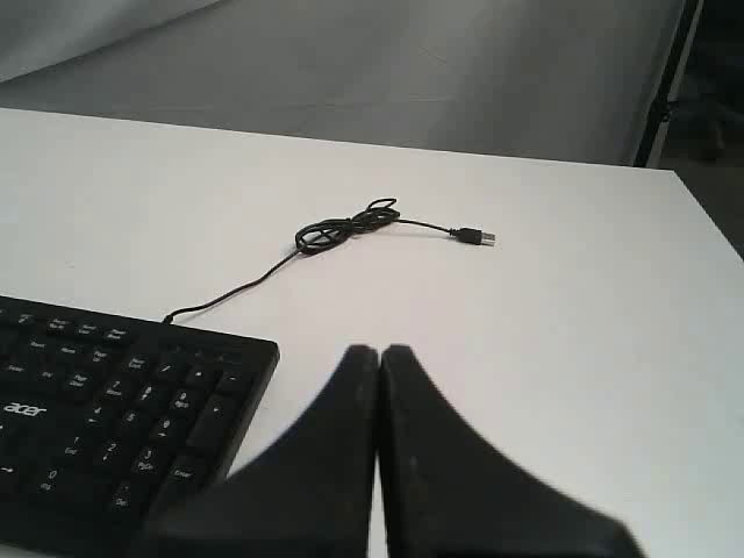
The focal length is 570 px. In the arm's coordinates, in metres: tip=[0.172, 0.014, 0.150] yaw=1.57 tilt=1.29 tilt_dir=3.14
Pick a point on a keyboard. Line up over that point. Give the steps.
Keyboard: at (105, 395)
Where the gripper would land: below the picture
Offset right in the picture ~ -0.133 m
Offset up in the picture ~ 0.123 m
Picture right, in the arm's axes = (cos(yaw), sin(yaw)) = (cos(1.57), sin(1.57)) = (0.001, 1.000)
Picture up, in the arm's axes = (-sin(yaw), cos(yaw)) = (-1.000, 0.001)
Move = offset right * picture right + offset up * picture up = -0.133 * (0.001, 1.000) + 0.123 * (-1.000, 0.001) = (-0.123, -0.133) m
Goal = tip + move = (0.172, 0.014) + (-0.123, -0.133) = (0.049, -0.119) m
Distance to move = sqrt((-0.123)**2 + (-0.133)**2) = 0.181 m
Lined up before the move (within 0.02 m)? 0.181 >= 0.02, so no
